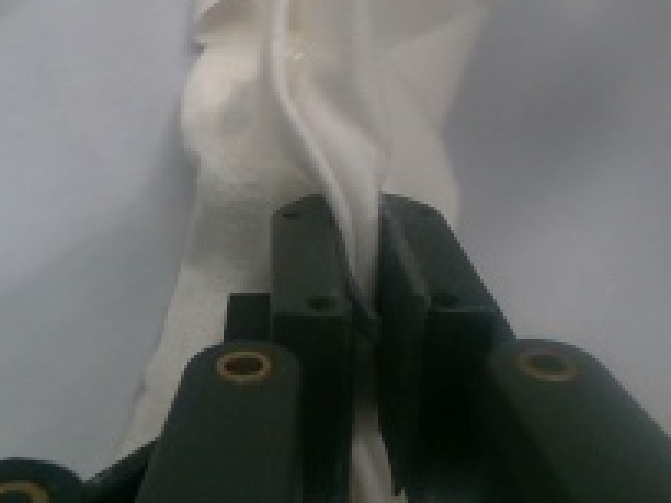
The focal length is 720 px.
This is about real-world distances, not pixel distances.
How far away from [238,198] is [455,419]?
0.144 feet

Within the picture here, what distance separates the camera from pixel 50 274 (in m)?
0.103

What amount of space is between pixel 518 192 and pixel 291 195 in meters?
0.074

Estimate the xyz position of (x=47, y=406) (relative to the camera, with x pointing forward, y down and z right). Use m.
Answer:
(0.097, 0.022, -0.040)

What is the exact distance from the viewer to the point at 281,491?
0.184 feet

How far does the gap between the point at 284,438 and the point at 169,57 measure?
86mm

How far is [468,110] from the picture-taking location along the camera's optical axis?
0.164m

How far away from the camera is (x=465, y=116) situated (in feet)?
0.536

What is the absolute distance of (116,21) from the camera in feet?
0.413

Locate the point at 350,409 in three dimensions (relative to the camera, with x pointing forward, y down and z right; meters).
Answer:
(0.083, 0.018, 0.002)

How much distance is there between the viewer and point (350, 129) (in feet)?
0.359

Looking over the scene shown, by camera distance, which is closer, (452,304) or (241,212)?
(452,304)

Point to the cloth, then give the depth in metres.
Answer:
(353, 100), 0.113 metres

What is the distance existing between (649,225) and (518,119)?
0.141 feet

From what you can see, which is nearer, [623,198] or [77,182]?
[77,182]

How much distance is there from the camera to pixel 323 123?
0.107 metres

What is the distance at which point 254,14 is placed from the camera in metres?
0.122

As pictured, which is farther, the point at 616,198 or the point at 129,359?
the point at 616,198
